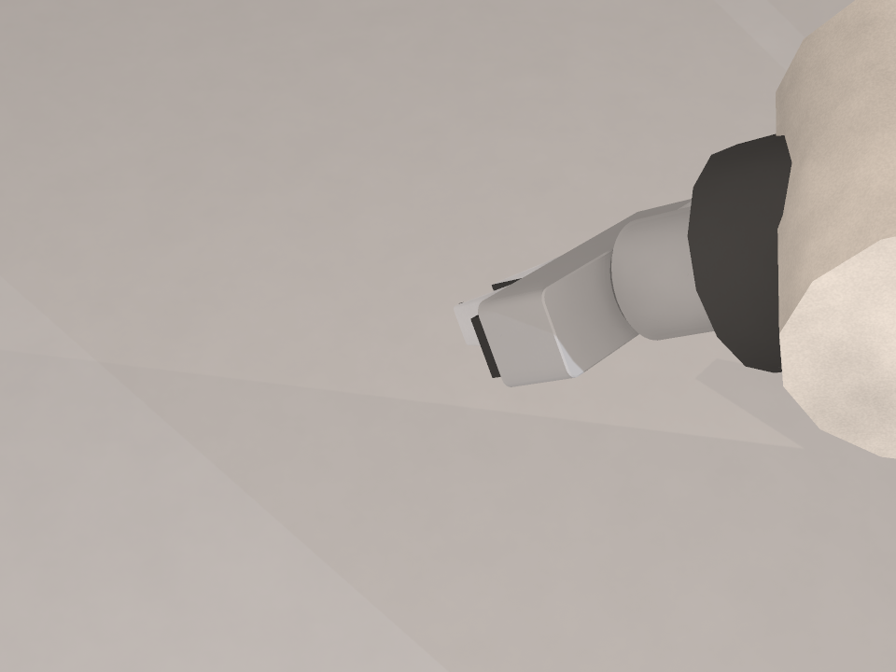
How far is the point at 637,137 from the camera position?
1883 mm

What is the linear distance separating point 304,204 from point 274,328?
212 millimetres

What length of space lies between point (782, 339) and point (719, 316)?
0.05m

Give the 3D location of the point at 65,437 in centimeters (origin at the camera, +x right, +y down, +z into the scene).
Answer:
(-41.8, 11.1, 155.2)

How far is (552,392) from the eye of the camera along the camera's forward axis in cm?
159.0

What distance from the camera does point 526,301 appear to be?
493 mm

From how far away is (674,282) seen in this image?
0.49 metres

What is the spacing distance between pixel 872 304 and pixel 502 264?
132.8 cm

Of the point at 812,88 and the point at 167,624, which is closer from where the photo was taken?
the point at 812,88

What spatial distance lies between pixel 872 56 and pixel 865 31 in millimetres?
14

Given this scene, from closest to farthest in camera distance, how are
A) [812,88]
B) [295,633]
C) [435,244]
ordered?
[812,88]
[295,633]
[435,244]

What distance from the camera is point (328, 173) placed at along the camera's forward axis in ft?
6.04

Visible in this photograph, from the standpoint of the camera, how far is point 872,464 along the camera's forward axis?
59.85 inches

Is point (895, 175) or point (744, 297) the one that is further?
point (744, 297)

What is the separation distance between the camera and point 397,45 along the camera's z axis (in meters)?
2.02

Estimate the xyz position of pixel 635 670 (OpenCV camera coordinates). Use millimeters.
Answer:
(179, 320, 1358)

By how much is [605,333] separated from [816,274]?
0.12m

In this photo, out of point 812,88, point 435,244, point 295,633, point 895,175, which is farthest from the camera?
point 435,244

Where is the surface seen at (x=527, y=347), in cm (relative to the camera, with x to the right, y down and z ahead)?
(2.8, 0.4, 49.9)

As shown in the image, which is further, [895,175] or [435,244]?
[435,244]

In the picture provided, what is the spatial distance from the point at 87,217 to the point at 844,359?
4.885 ft

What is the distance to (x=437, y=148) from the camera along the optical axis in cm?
187.0

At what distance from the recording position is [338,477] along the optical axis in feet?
4.96
